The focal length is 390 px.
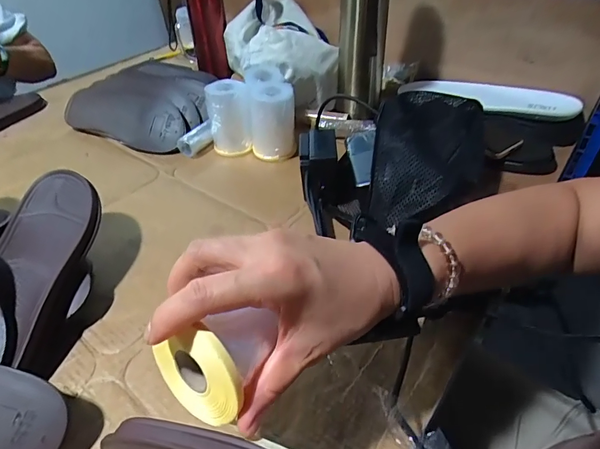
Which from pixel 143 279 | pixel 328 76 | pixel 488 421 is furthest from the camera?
pixel 328 76

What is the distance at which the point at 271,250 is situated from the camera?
215 millimetres

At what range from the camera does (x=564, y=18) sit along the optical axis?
0.57m

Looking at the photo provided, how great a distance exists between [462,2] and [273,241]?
0.63m

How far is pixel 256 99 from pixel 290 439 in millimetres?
439

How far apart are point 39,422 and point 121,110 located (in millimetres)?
524

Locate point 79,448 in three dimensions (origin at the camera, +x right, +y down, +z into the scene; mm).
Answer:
(-175, 178, 311)

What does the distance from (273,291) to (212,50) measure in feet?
2.65

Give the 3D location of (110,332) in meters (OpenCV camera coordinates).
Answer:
(-0.190, 0.108, 0.393)

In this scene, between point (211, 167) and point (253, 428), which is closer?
point (253, 428)

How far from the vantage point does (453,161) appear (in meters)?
0.48

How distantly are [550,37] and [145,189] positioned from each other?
26.01 inches

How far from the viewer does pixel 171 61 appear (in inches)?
37.45

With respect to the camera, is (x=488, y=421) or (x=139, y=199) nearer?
(x=488, y=421)

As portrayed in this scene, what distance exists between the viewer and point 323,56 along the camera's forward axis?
66.8 cm

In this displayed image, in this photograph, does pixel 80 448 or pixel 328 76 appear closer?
pixel 80 448

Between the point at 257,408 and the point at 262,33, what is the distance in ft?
2.06

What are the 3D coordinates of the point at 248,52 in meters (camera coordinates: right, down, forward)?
(-0.090, -0.299, 0.681)

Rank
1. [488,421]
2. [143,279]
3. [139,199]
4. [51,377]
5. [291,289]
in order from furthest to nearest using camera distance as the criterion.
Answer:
[139,199] > [488,421] > [143,279] > [51,377] > [291,289]

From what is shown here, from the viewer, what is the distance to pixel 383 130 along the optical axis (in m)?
0.45

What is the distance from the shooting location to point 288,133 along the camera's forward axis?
1.987 ft

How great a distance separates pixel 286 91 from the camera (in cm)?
58.3

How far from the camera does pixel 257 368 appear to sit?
0.733 ft
